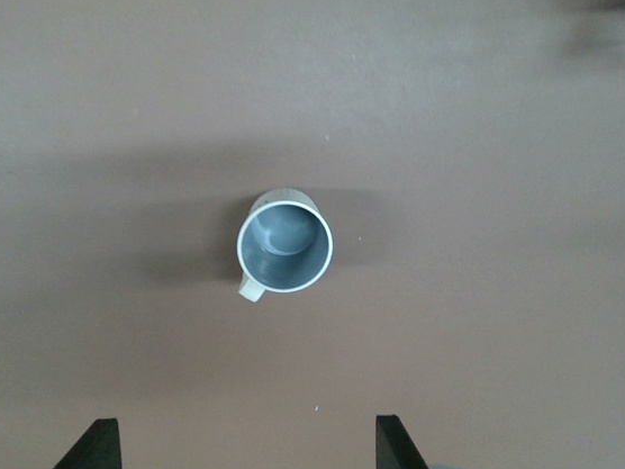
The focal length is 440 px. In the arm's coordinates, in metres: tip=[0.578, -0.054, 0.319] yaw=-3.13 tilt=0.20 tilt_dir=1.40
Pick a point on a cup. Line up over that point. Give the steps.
Cup: at (283, 246)
Where the gripper would land: (275, 229)
Offset right in the picture ≈ 0.008 m
Offset up in the picture ≈ -0.020 m
Picture right, in the arm's axes = (cos(yaw), sin(yaw)) = (cos(-3.13), sin(-3.13)) = (-1.000, -0.012)
Picture up, in the arm's axes = (-sin(yaw), cos(yaw)) = (0.012, -1.000)
Move = offset right × picture right + offset up × picture up = 0.008 × (-1.000, -0.012) + (-0.020) × (0.012, -1.000) = (-0.008, 0.020) m
Goal = tip + move = (0.578, -0.054) + (-0.008, 0.020) = (0.570, -0.034) m
Distance to move = √((-0.008)² + 0.020²) = 0.022 m
Lined up before the move (within 0.02 m)? 0.022 ≥ 0.02, so no
